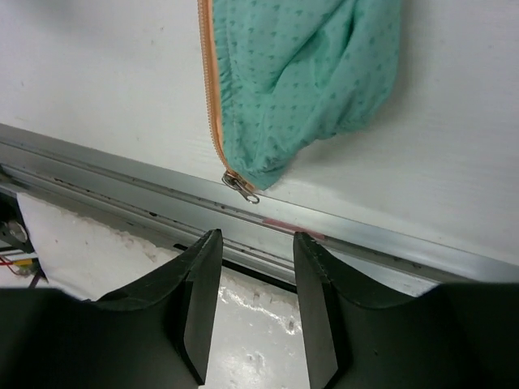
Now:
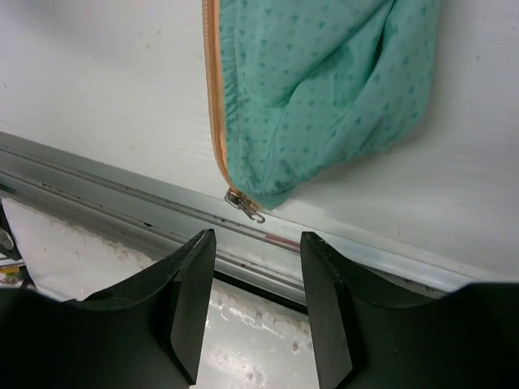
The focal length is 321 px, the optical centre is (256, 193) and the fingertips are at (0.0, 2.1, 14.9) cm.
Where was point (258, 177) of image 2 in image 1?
[251, 157]
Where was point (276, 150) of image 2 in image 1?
[265, 128]
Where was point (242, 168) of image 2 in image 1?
[236, 149]
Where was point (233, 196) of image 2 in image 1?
[229, 177]
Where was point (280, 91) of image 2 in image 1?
[268, 76]
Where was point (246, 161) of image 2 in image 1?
[240, 143]
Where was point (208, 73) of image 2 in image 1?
[205, 62]
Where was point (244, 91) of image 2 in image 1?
[237, 79]
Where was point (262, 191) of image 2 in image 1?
[254, 169]
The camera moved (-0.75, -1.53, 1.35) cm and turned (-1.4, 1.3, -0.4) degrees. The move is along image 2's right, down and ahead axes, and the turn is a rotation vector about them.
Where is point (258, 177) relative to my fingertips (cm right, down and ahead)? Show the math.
Same point in image 1: (251, 157)
Lens distortion: small
Without the rotation = (251, 157) rotated by (1.4, -1.3, 0.4) degrees = (244, 149)
Shift in y = 149 − 177 = -28 px
Pixels from centre = 149 − 193 = -44 px
Depth = (focal length × move down − pixels from centre × move ahead) ÷ shift = (321 × (-1.53) − (-44) × 1.35) ÷ (-28) = (-491.13 − (-59.4)) ÷ (-28) = -431.73 ÷ (-28) = 15.4 cm
Right of the camera = (x − centre x) × depth ÷ focal length = (258 − 256) × 15.4 ÷ 321 = 0.1 cm
Down from the camera = (y − centre y) × depth ÷ focal length = (177 − 193) × 15.4 ÷ 321 = -0.8 cm
From the fingertips = (right, down, depth) − fingertips = (0.1, -0.8, 15.4) − (0.0, 2.1, 14.9) = (0.1, -2.9, 0.5) cm
Would the fingertips close on that exact spot? no
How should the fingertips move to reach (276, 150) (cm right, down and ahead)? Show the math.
Same point in image 1: (265, 128)
Lens distortion: small
Without the rotation = (265, 128) rotated by (1.4, -1.3, 0.4) degrees = (258, 120)
Shift in y = 120 − 150 = -30 px
Pixels from centre = 120 − 193 = -73 px
Depth = (focal length × move down − pixels from centre × move ahead) ÷ shift = (321 × (-1.53) − (-73) × 1.35) ÷ (-30) = (-491.13 − (-98.55)) ÷ (-30) = -392.58 ÷ (-30) = 13.1 cm
Right of the camera = (x − centre x) × depth ÷ focal length = (276 − 256) × 13.1 ÷ 321 = 0.8 cm
Down from the camera = (y − centre y) × depth ÷ focal length = (150 − 193) × 13.1 ÷ 321 = -1.8 cm
From the fingertips = (right, down, depth) − fingertips = (0.8, -1.8, 13.1) − (0.0, 2.1, 14.9) = (0.8, -3.9, -1.8) cm
Would the fingertips close on that exact spot? no
